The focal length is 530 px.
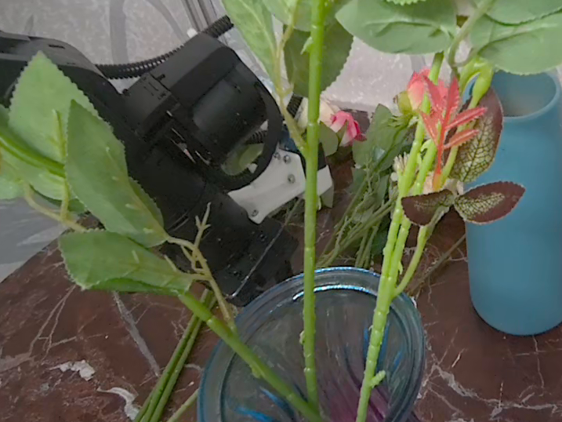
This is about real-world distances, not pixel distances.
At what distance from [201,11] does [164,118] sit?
2.037ft

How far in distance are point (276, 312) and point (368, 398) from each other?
0.06 m

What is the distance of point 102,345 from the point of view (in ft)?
2.08

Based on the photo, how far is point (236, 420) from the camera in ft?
0.82

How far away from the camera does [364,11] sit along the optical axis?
0.18 metres

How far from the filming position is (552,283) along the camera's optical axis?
0.40 metres

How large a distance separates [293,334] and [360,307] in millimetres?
36

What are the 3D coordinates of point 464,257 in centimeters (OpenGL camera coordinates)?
(19.4, -4.8, -53.5)

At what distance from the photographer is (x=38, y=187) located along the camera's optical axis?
0.24 m

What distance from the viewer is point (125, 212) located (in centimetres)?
23.8

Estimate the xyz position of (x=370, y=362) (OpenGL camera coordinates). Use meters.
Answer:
(0.046, -0.070, -0.264)

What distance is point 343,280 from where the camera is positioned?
0.27 m

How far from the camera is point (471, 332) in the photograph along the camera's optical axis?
47.2cm

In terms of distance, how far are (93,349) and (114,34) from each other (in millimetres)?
458

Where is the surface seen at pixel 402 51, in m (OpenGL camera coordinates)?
(0.045, 0.056, -0.192)

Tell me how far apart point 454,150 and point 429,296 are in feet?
1.14

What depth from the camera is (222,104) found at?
15.61 inches
